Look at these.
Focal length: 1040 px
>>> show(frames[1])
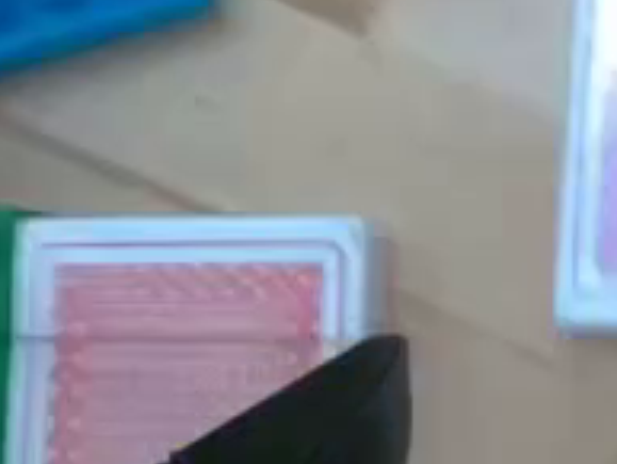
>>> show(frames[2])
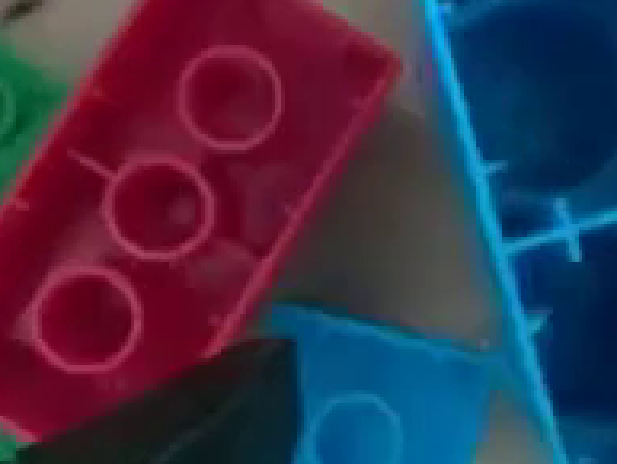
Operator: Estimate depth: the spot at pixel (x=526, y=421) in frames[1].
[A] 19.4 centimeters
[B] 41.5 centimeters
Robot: [A]
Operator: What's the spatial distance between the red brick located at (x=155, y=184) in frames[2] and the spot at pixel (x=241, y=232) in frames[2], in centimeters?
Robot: 1.2 centimeters
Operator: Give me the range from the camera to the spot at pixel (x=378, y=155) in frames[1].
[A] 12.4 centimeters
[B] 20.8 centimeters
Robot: [B]
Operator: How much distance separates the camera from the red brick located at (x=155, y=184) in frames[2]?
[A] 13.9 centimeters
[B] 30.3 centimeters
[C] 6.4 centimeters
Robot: [A]
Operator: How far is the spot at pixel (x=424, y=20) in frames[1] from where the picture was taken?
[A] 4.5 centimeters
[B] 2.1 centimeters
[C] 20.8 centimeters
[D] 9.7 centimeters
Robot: [C]
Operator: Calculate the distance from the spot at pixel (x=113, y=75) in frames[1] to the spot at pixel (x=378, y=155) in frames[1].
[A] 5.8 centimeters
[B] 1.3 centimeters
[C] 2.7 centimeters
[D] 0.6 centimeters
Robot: [A]
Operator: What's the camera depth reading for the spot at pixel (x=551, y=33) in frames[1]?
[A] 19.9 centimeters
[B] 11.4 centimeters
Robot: [A]
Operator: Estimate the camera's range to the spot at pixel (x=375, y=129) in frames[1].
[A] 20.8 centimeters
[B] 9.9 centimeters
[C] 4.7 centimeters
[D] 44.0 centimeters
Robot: [A]
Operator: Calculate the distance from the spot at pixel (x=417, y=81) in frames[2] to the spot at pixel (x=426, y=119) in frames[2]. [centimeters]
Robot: 0.6 centimeters
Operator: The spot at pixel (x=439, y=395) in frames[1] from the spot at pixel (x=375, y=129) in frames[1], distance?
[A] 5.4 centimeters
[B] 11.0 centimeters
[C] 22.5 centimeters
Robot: [A]
